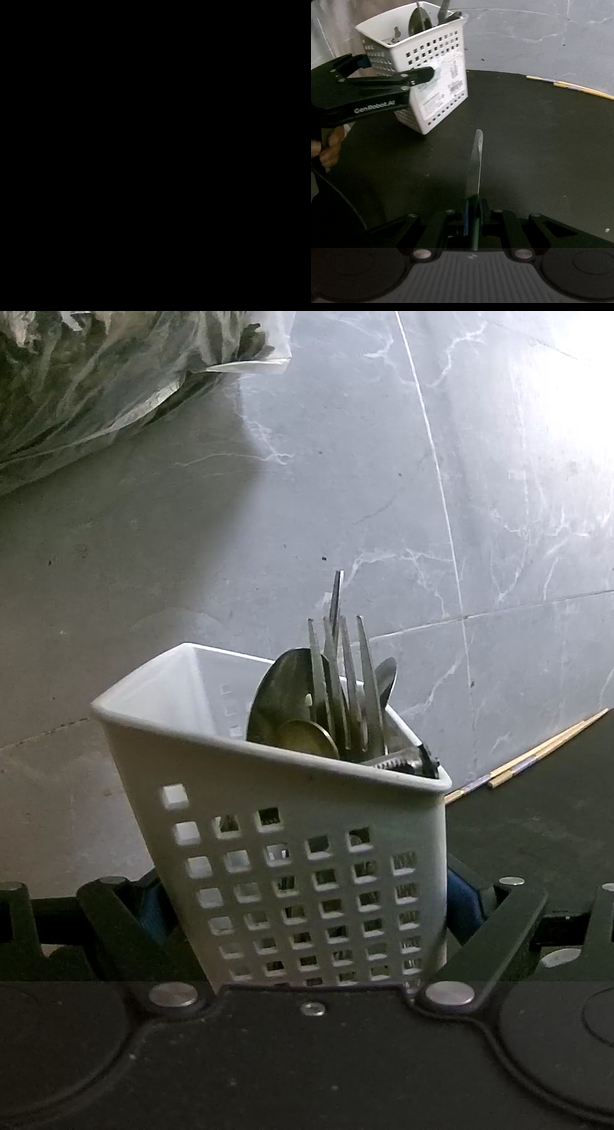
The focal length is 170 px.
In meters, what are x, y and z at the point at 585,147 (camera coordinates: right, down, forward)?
(0.180, -0.009, 0.215)

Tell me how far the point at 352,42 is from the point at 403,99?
1.249 feet

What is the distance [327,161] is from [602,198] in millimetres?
339

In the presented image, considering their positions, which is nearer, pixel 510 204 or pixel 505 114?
pixel 510 204

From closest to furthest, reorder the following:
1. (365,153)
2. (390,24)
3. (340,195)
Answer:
(390,24), (340,195), (365,153)

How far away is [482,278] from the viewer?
41 mm

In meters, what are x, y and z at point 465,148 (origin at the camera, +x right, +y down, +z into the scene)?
(0.004, -0.004, 0.236)

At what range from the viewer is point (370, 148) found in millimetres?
259

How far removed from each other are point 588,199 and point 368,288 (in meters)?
0.231

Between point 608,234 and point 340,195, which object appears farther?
point 340,195

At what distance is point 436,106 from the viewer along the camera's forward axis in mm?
240

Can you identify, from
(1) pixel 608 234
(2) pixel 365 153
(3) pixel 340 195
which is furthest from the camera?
(2) pixel 365 153

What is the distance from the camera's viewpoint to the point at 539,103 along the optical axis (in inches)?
10.71

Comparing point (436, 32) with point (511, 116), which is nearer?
point (436, 32)

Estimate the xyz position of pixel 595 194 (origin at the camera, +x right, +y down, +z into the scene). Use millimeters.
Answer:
(170, 52, 174)

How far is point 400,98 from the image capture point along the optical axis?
144mm

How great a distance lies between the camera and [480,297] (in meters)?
0.035

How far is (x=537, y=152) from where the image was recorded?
220mm

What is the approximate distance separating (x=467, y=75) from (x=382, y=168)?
0.239 metres

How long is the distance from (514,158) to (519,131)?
4.7 cm

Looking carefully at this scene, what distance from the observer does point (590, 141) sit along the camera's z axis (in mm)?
219

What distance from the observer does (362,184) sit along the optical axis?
0.732ft
